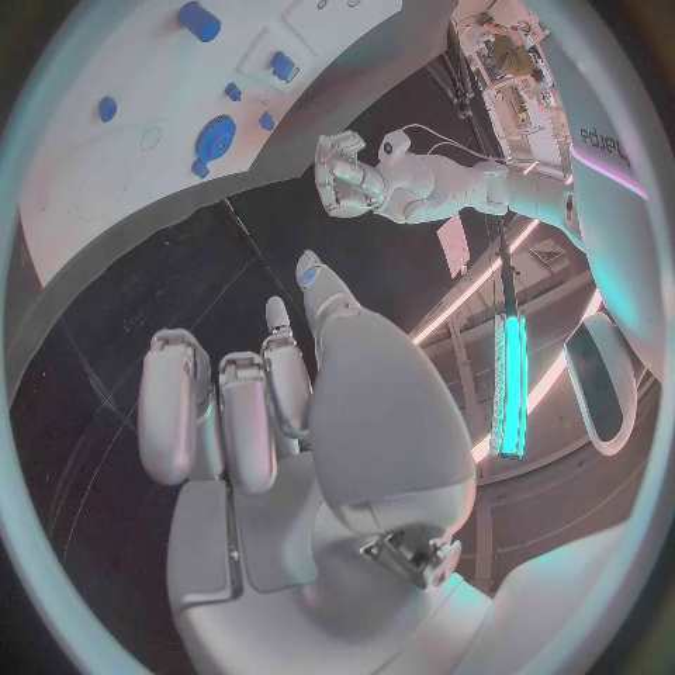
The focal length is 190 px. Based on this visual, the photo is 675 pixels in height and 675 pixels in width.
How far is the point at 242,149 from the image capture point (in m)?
0.27

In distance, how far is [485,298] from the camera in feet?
8.49

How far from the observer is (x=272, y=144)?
1.081ft

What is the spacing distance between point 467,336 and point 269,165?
11.125ft

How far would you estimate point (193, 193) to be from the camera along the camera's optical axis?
9.73 inches

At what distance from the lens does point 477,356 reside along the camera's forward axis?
247.9 centimetres

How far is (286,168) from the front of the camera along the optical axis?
1.730ft

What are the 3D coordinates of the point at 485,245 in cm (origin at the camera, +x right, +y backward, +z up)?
(117.0, -109.3, 55.6)

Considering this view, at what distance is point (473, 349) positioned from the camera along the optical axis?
2.59 meters

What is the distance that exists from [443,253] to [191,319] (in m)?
1.49

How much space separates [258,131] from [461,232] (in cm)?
132.9

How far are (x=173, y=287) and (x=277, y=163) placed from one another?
61.8cm

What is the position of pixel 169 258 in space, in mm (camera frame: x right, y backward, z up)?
(-698, -615, 273)

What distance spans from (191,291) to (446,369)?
10.586 feet

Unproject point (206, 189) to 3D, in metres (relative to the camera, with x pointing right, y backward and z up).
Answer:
(-0.238, -0.272, 0.225)

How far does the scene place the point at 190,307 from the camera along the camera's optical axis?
28.70 inches

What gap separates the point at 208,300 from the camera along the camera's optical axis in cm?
80.6

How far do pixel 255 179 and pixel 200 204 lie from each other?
188mm
